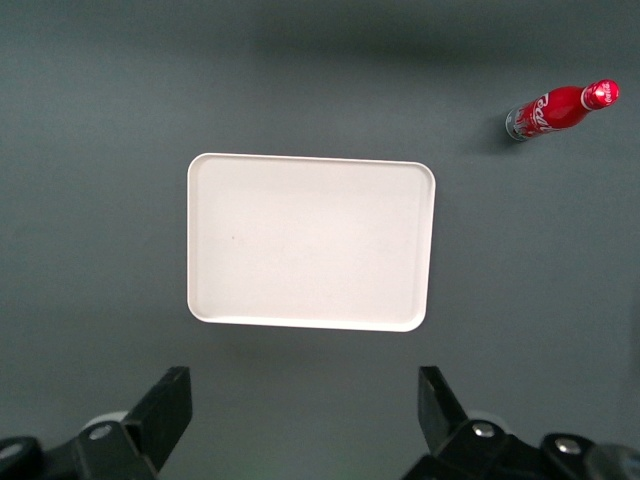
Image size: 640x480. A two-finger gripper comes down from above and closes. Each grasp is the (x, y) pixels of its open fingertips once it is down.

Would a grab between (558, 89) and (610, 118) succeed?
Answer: Yes

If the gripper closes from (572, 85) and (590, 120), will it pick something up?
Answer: Yes

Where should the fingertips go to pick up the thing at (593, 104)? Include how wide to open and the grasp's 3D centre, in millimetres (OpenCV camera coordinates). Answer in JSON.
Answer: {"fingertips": [[574, 80], [586, 123]], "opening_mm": 50, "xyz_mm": [290, -157, 432]}

